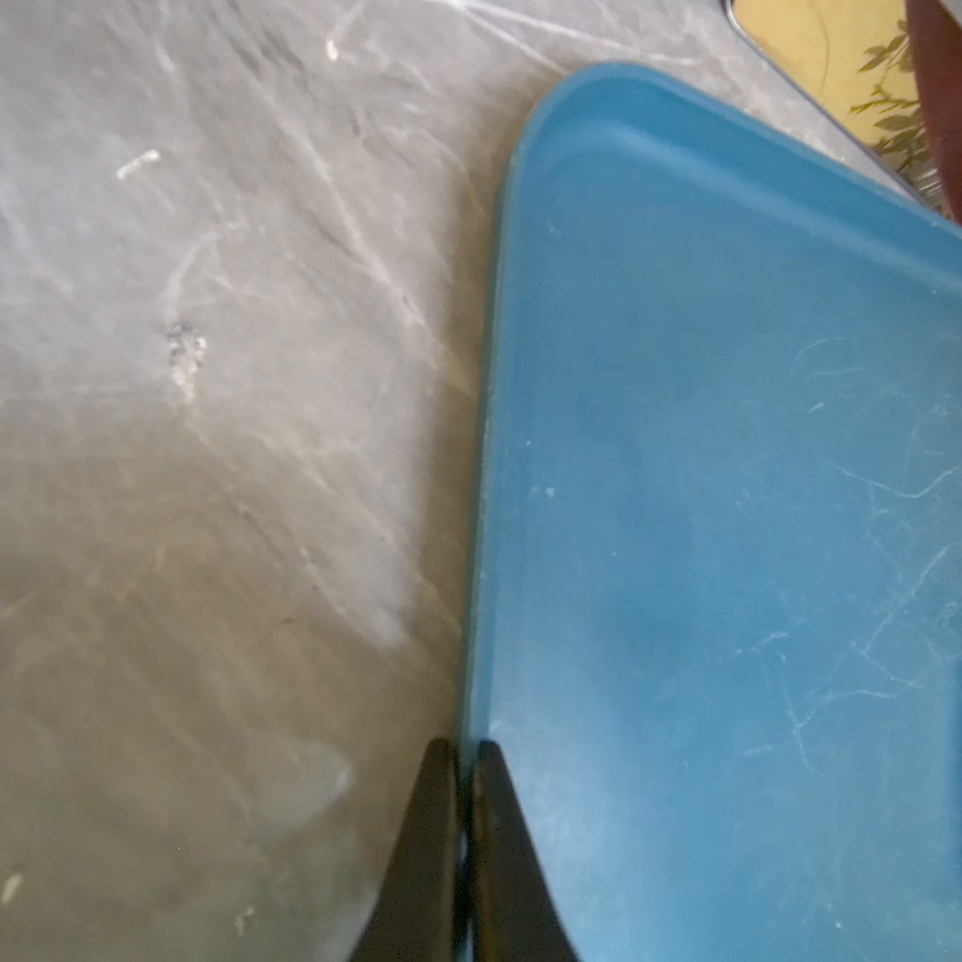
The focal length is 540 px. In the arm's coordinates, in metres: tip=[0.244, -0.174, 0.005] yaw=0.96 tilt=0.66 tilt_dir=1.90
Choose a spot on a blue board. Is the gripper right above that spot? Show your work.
Blue board: at (830, 449)
Where the gripper would land: (450, 765)
Error right in the image ≈ 0.108 m
Error up in the image ≈ 0.056 m
Image right, in the arm's axes = (cos(yaw), sin(yaw)) = (cos(0.96), sin(0.96)) = (0.574, 0.819)
Image up, in the arm's axes = (-sin(yaw), cos(yaw)) = (-0.819, 0.574)
Move = error right * image right + error up * image up = 0.108 * (0.574, 0.819) + 0.056 * (-0.819, 0.574) = (0.016, 0.121) m
Target = tip + move = (0.244, -0.174) + (0.016, 0.121) = (0.260, -0.053) m
Length of the move = sqrt(0.016^2 + 0.121^2) = 0.122 m
Lined up (within 0.02 m)? 0.122 >= 0.02, so no
